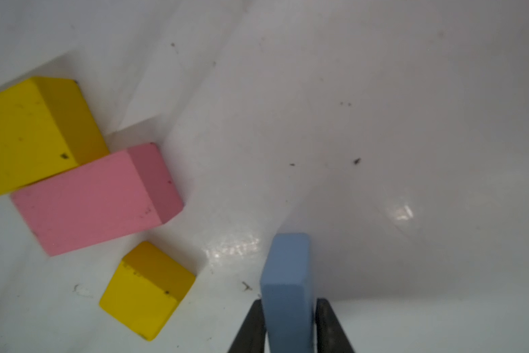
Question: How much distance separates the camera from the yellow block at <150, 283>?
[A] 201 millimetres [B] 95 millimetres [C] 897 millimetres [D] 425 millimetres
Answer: [B] 95 millimetres

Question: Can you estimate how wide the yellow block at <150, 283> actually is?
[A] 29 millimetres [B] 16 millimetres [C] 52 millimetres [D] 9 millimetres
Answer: [A] 29 millimetres

